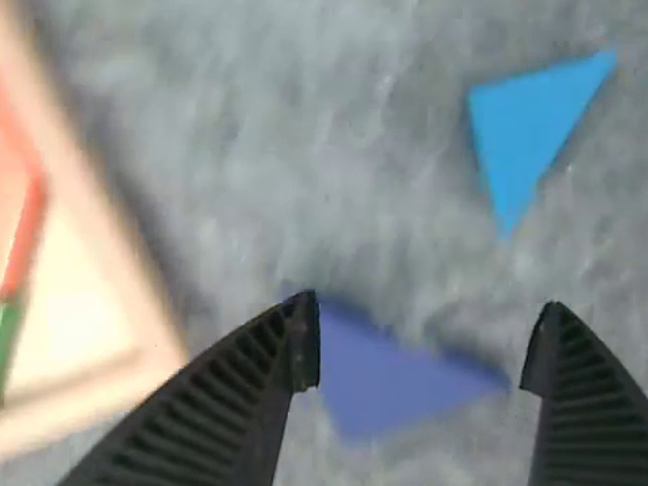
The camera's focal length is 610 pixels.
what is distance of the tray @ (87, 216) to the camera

15.7 cm

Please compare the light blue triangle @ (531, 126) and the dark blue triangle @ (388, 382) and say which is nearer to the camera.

The light blue triangle

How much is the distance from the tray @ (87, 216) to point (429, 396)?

10.0 cm

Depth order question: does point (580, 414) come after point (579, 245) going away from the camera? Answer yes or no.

No

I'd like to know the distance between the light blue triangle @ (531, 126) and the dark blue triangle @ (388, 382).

7.7 cm

